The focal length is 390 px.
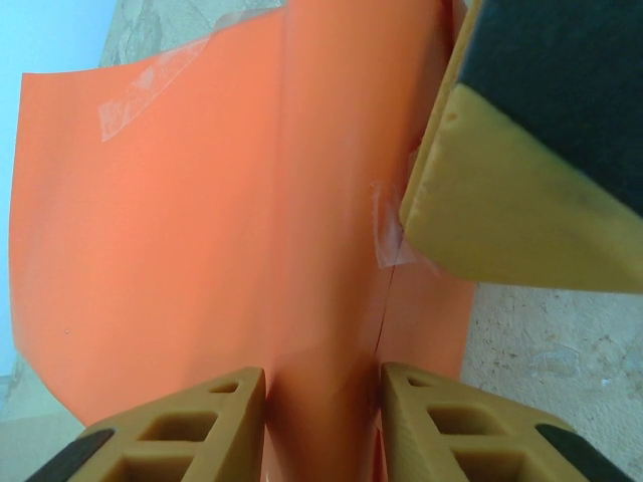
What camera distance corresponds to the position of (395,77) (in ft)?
0.28

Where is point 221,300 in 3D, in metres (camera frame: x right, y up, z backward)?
(-0.027, -0.018, -0.112)

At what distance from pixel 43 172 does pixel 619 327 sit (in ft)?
0.77

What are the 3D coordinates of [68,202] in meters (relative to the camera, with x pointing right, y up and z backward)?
(-0.109, 0.016, -0.171)

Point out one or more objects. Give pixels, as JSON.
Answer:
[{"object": "clear tape strip", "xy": [151, 90]}]

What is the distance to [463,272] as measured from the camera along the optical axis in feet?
0.24

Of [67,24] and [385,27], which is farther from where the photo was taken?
[67,24]

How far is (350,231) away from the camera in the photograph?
8.2cm

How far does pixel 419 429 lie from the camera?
6.3 centimetres

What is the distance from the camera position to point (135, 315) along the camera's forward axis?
13.6cm

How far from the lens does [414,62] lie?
88 millimetres

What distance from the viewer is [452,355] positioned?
0.404 feet

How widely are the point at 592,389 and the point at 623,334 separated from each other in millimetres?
18

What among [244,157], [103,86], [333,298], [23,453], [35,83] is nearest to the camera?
[333,298]

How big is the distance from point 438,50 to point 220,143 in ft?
0.22

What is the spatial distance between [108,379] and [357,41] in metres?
0.14

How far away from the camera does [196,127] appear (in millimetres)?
130

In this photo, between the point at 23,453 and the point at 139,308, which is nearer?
the point at 139,308
